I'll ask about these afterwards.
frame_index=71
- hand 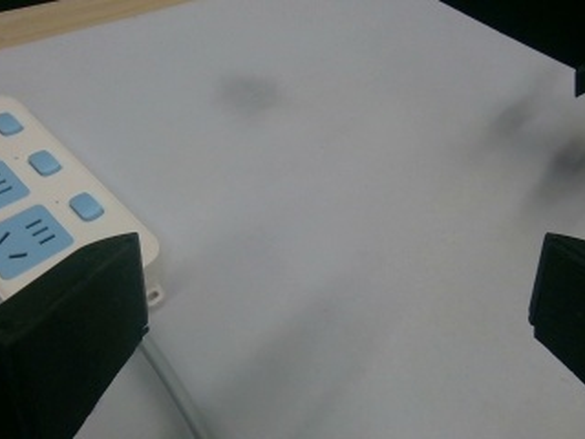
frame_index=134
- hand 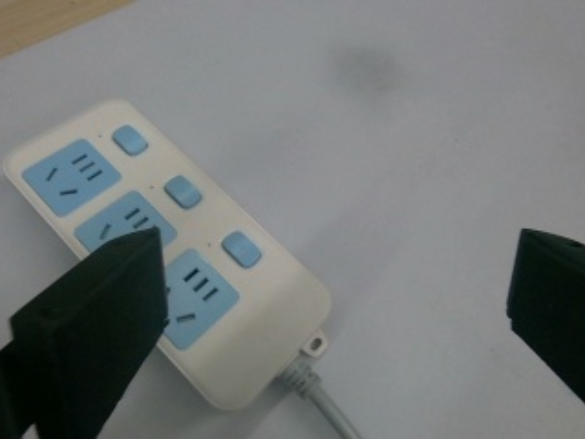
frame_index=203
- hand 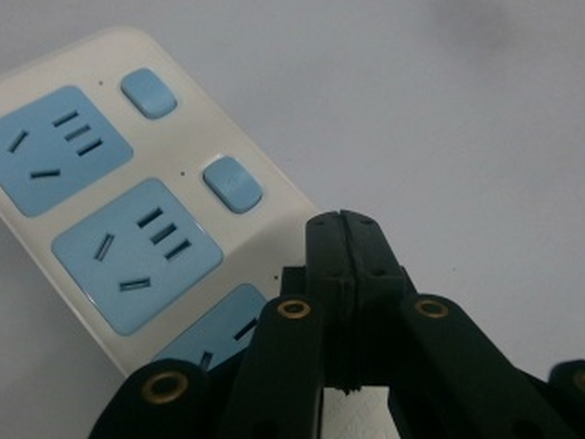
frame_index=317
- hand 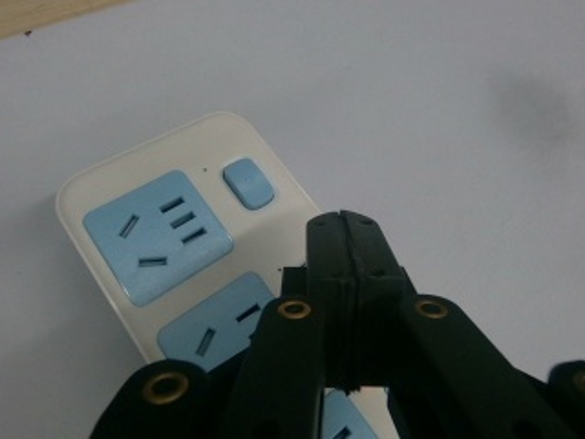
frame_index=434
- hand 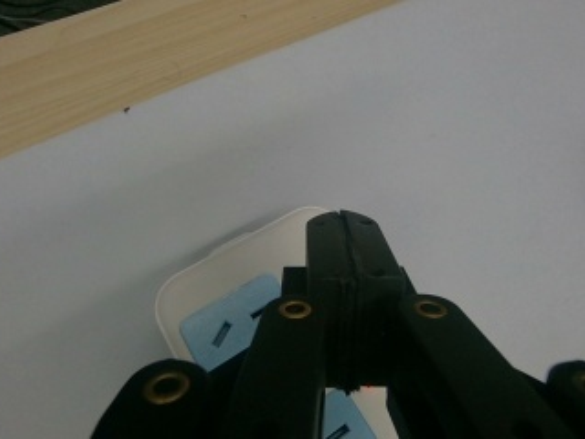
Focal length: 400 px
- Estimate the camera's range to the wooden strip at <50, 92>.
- 212 mm.
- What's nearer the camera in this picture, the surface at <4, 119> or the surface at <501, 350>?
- The surface at <501, 350>.
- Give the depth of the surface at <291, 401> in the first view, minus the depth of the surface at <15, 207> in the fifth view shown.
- 40 mm.
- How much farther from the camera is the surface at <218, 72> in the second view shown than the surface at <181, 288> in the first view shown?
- 46 mm.
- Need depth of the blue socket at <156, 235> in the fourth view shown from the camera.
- 121 mm.
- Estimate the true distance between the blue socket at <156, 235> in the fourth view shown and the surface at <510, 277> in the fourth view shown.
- 150 mm.
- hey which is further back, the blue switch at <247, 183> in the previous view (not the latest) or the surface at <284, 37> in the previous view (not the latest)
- The surface at <284, 37> in the previous view (not the latest).
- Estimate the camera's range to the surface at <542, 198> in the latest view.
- 188 mm.
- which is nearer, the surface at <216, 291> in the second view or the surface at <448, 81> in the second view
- The surface at <216, 291> in the second view.
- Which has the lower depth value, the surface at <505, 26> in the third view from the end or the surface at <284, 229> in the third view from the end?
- The surface at <284, 229> in the third view from the end.
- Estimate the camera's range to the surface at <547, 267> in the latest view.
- 174 mm.
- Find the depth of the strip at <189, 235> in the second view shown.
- 189 mm.
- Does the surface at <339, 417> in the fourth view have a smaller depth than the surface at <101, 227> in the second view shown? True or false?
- True.
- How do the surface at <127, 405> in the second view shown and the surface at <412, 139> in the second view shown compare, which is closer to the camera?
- The surface at <127, 405> in the second view shown.
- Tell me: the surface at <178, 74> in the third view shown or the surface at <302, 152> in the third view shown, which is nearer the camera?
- The surface at <178, 74> in the third view shown.
